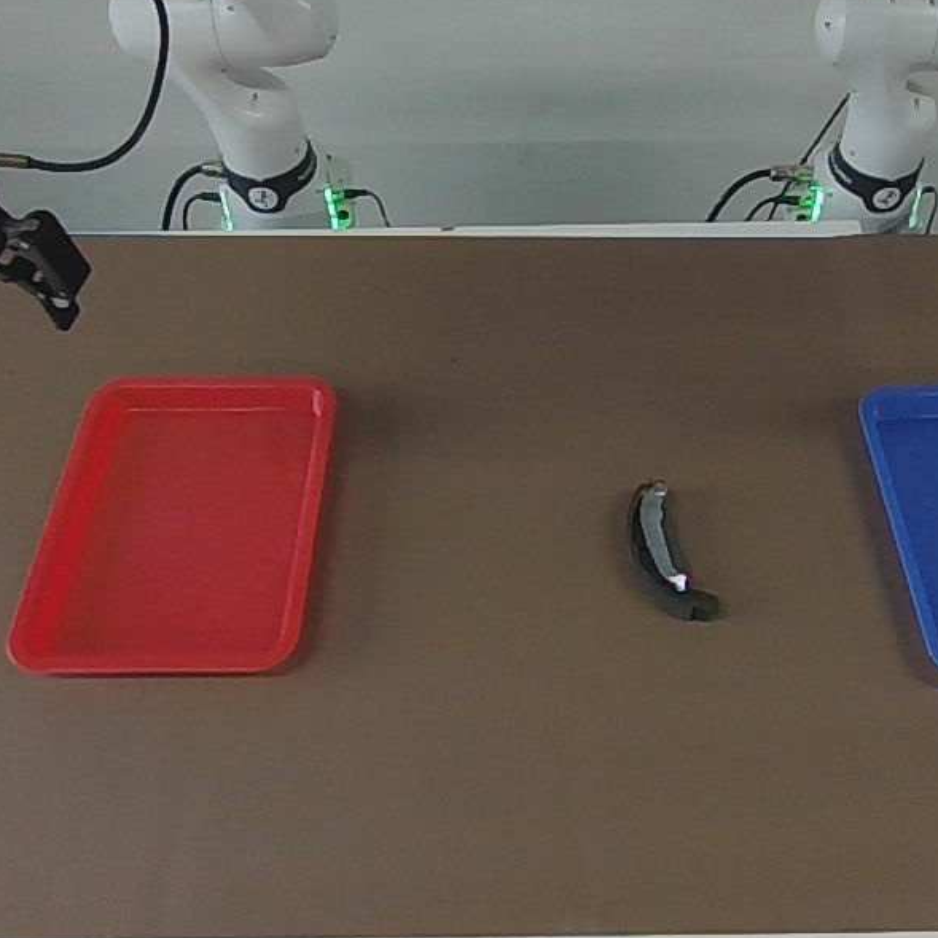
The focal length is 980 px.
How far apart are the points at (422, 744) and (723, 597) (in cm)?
31.6
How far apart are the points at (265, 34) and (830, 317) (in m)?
0.727
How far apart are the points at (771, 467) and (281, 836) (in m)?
0.594
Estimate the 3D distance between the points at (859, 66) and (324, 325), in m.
0.699
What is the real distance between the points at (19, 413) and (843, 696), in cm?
91.2
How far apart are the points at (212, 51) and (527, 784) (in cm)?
86.5
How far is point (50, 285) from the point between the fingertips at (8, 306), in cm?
8.5
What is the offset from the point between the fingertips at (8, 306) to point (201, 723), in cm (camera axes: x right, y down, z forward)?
7.4, 35.5, 17.1
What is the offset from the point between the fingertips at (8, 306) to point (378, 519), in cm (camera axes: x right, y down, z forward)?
20.7, 18.4, 29.5
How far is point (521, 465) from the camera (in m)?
1.044
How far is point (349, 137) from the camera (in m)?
1.861
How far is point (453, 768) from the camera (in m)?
0.860
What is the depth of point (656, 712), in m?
0.896
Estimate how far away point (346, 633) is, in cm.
93.2
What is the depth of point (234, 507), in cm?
100.7
